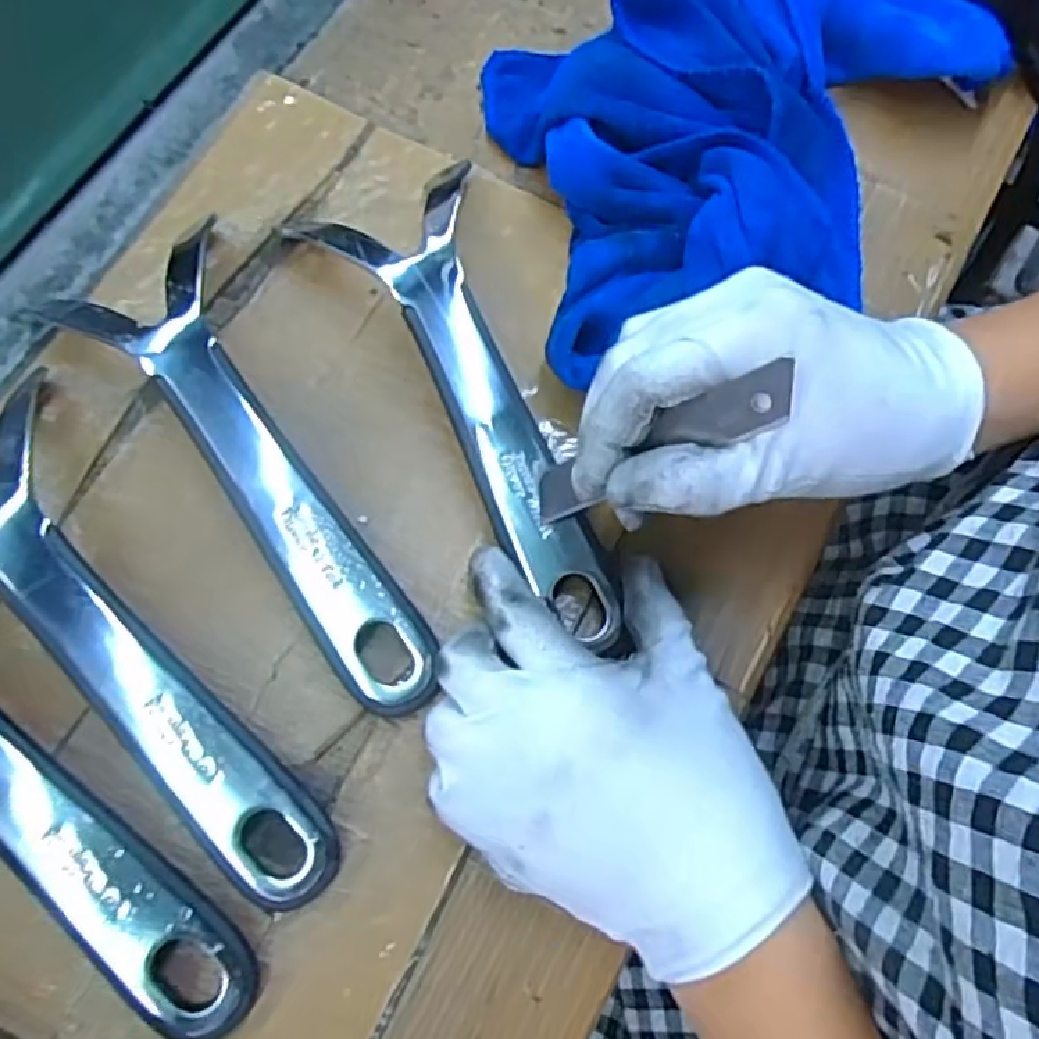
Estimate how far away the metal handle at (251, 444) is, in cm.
31.7
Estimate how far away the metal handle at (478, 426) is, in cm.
33.0
